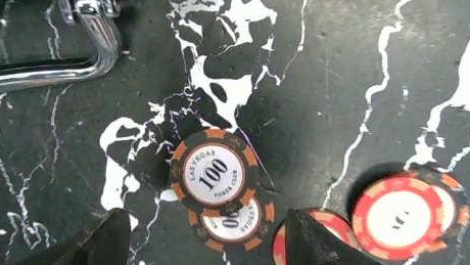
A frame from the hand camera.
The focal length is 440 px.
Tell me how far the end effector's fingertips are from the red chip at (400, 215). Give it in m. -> 0.094 m
